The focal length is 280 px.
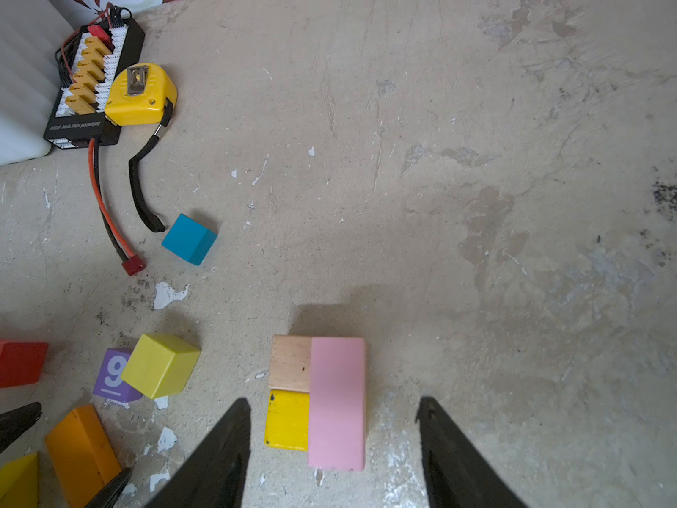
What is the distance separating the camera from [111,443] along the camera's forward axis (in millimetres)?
206

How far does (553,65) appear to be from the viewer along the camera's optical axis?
0.782 feet

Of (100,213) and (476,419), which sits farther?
(100,213)

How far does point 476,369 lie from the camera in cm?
18.7

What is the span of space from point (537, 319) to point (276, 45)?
1.052ft

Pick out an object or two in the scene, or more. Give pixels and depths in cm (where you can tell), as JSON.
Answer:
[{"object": "yellow tape measure", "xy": [140, 94], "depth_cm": 26.2}, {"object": "pink bar", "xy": [337, 403], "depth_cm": 15.1}, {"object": "yellow block", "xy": [288, 420], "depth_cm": 16.6}, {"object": "red-black cable", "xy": [104, 206]}, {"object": "tan block", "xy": [290, 363], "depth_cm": 17.4}, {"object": "black connector board", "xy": [95, 83], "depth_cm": 28.2}]

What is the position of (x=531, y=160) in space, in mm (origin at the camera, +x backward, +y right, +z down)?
(-219, 146, -67)

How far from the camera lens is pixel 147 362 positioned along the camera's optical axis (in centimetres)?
18.6

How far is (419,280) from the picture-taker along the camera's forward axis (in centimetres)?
20.7

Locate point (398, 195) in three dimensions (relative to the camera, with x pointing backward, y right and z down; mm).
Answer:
(-226, 47, -43)

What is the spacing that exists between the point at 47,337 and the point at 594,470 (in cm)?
40.0

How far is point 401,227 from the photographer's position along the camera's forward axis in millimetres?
219

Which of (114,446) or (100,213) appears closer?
(114,446)

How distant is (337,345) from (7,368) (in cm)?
25.2

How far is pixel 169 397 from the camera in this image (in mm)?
209

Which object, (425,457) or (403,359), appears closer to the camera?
(425,457)

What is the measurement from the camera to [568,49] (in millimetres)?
241

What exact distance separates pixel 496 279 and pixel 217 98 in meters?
0.290
